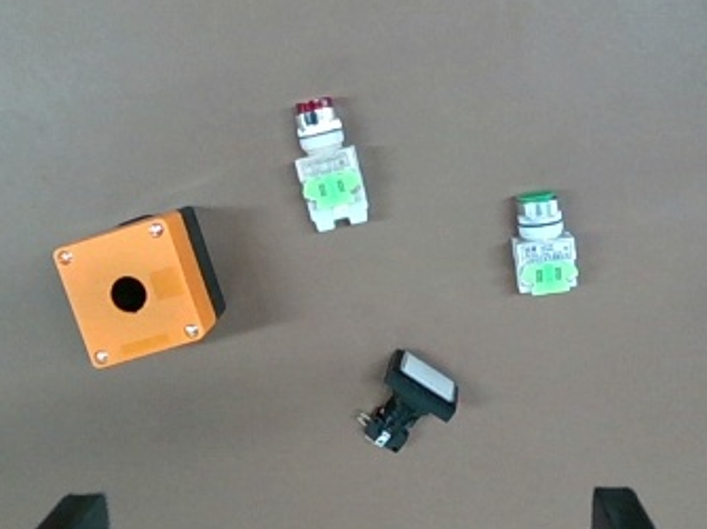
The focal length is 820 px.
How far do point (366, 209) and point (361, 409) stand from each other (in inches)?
5.51

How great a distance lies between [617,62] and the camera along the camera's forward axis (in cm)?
50.8

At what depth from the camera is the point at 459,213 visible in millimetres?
536

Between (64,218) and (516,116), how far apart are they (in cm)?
30.5

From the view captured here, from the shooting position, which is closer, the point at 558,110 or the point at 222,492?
the point at 558,110

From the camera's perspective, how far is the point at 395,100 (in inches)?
20.58

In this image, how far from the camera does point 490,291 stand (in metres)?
0.546

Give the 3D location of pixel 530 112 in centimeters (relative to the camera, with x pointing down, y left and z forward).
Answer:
(-9.9, -11.5, 51.9)

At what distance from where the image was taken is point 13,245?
1.835 feet

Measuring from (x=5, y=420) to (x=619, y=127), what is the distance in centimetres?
46.1

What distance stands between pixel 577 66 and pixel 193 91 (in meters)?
0.249

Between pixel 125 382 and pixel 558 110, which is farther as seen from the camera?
pixel 125 382

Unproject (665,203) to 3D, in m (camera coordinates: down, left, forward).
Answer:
(-0.040, -0.206, 0.525)

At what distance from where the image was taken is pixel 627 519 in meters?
0.136

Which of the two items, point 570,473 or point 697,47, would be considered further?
point 570,473

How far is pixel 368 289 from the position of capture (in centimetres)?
55.1

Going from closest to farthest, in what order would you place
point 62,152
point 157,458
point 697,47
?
1. point 697,47
2. point 62,152
3. point 157,458

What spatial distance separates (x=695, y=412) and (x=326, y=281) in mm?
268

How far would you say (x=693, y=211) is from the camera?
1.724 ft

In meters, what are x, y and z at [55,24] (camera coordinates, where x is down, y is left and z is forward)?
(-0.155, 0.191, 0.526)

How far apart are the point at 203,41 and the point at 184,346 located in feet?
0.670

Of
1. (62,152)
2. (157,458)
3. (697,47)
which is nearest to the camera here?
(697,47)

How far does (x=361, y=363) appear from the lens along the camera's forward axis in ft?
1.844
